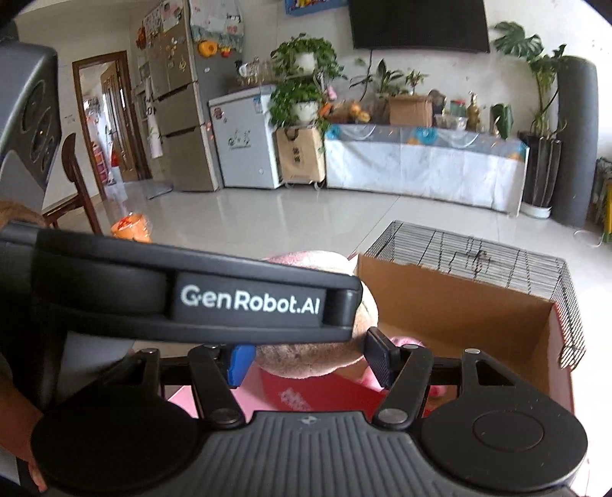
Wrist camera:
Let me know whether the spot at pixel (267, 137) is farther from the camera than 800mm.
yep
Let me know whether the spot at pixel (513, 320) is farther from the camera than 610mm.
nope
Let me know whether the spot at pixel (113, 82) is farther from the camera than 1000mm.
yep
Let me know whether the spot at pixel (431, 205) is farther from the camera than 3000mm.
nope
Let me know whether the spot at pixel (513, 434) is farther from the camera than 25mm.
yep
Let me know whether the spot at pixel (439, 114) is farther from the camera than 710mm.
yep
